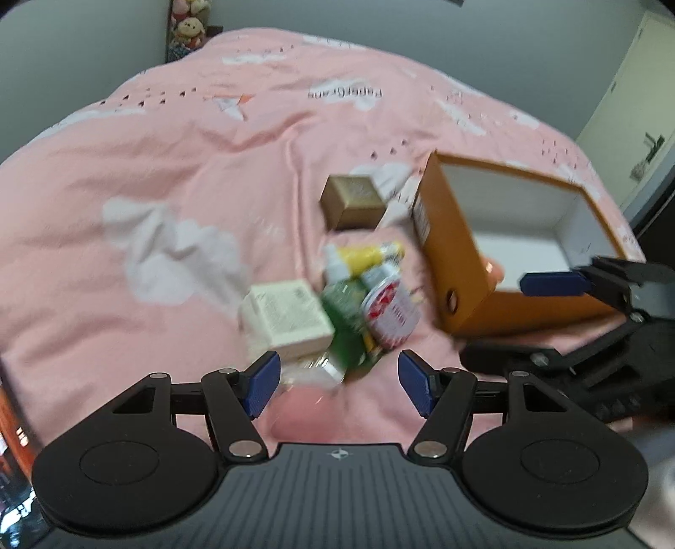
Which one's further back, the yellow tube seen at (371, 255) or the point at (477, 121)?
The point at (477, 121)

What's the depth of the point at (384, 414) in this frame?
Roughly 0.253m

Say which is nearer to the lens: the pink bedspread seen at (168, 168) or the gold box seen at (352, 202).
The pink bedspread

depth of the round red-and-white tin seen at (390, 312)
Roughly 0.276m

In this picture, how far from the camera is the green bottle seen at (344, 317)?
Roughly 0.273m

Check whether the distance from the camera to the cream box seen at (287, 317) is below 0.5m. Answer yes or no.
Yes

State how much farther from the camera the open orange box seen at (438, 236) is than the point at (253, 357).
Roughly 0.117m

